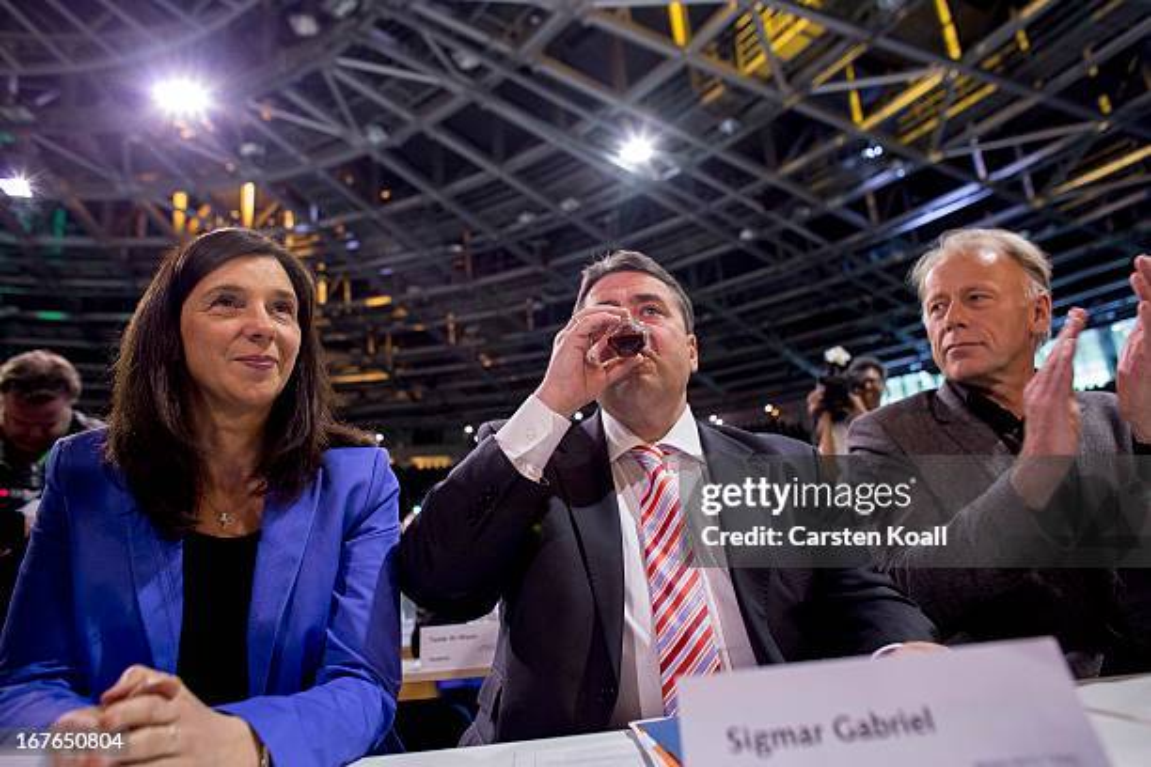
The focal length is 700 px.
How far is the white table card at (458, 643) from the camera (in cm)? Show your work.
Edges: (419, 648), (497, 640)
True size ≈ 26.0 cm
Apparent size = sqrt((497 - 419)^2 + (648 - 640)^2) = 78 px
Depth = focal length * true size / apparent size = 700 * 26.0 / 78 = 233.3 cm
